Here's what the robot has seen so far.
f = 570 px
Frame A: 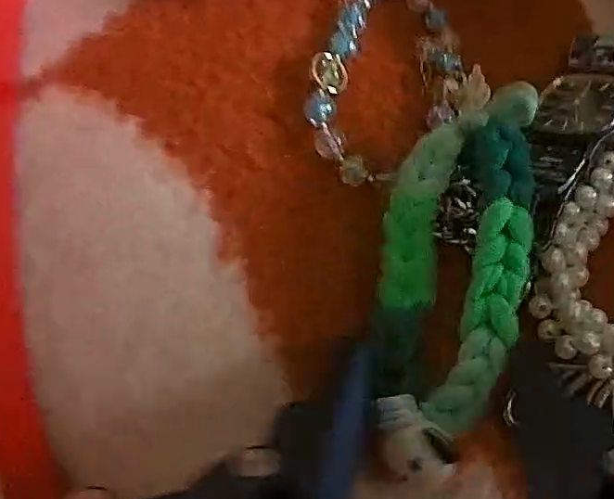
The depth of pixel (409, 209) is 12.7 cm.
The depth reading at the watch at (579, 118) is 13.6 cm.
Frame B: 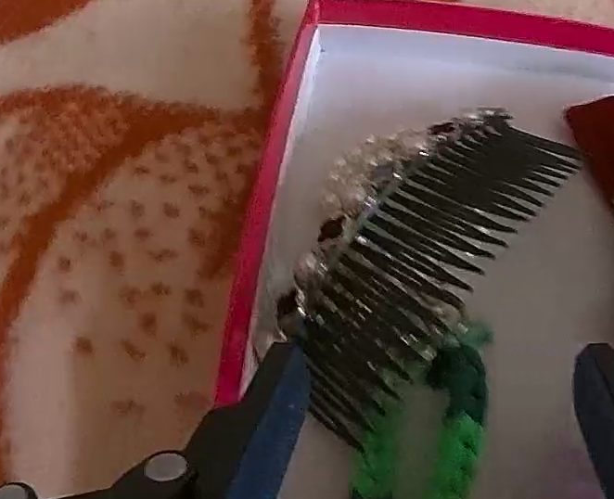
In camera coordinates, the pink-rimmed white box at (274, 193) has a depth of 17.5 cm.
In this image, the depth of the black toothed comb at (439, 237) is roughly 16.2 cm.
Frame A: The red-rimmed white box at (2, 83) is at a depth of 12.6 cm.
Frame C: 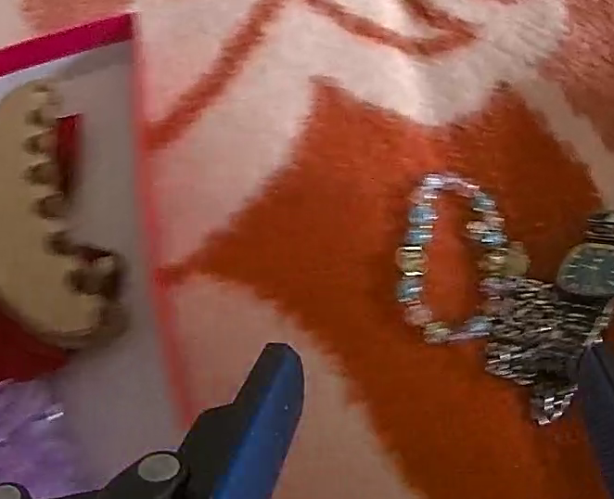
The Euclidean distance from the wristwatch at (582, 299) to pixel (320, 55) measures 15.6 cm.
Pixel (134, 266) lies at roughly 19.2 cm from the camera.
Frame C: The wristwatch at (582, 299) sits 18.8 cm from the camera.
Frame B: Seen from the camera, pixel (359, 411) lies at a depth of 14.9 cm.
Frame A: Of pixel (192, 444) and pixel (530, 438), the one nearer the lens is pixel (530, 438).
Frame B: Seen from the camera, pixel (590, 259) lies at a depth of 17.0 cm.
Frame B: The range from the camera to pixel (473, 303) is 16.6 cm.
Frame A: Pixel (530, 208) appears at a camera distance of 12.4 cm.
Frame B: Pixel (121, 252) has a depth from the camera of 18.5 cm.
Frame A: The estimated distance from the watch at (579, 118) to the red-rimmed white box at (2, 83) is 15.1 cm.
